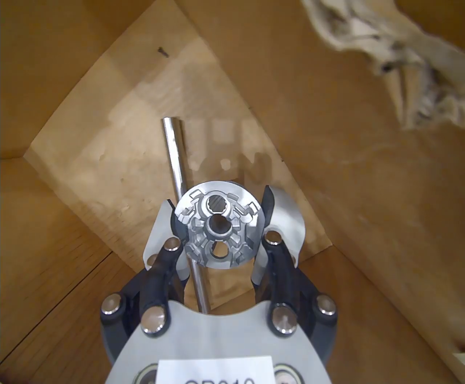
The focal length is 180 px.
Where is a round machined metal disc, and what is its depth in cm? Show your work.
Position in the image: (218, 228)
Opposite edges: (210, 181), (234, 267)
Span in the image = sqrt((234 - 210)^2 + (267 - 181)^2) = 89 px
Actual span: about 5.4 cm
Distance = focal length * actual span / span in the image = 180 * 5.4 / 89 = 10.9 cm
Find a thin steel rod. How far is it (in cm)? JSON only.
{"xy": [176, 156], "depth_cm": 15.9}
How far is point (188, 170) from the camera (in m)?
0.175
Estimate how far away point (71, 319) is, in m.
0.138
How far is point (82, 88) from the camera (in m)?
0.153
